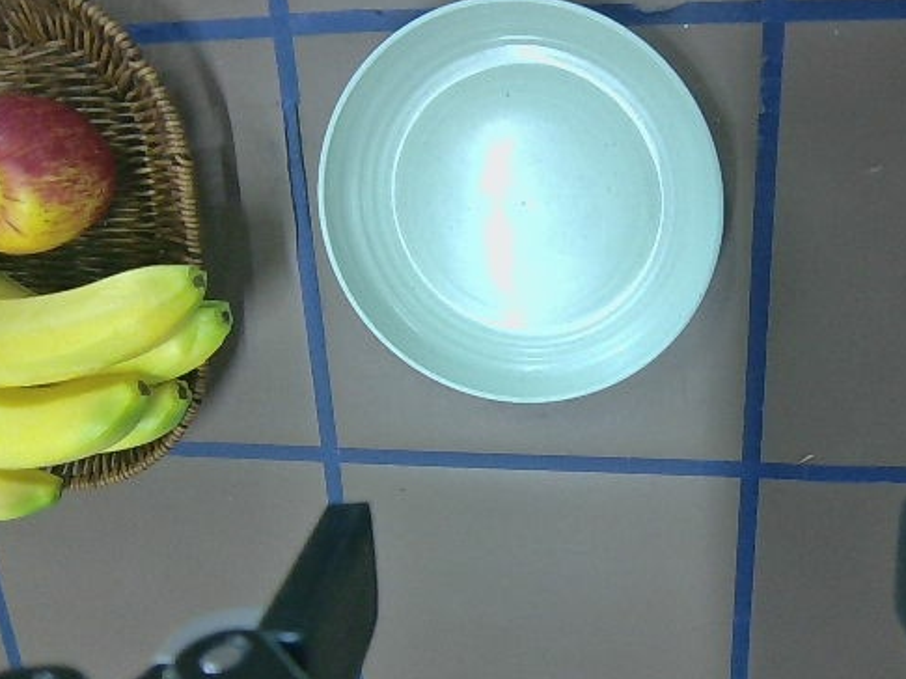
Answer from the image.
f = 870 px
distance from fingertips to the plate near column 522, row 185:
11.6 in.
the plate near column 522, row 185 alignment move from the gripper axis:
1.7 in left, then 1.5 in up.
